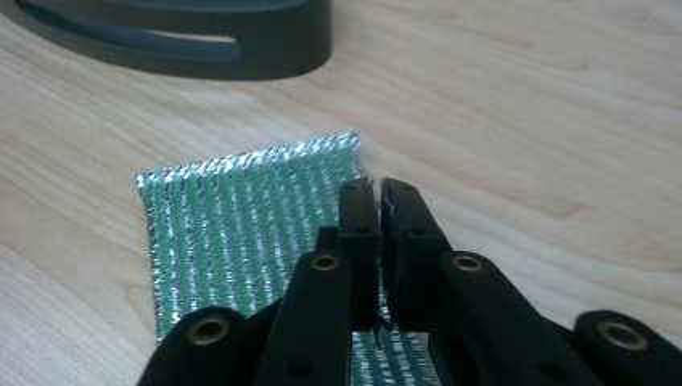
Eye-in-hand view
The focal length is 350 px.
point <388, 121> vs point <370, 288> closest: point <370, 288>
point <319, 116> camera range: 17.6 cm
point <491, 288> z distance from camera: 6.4 cm
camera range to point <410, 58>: 19.8 cm
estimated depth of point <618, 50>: 21.3 cm
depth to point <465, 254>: 7.5 cm
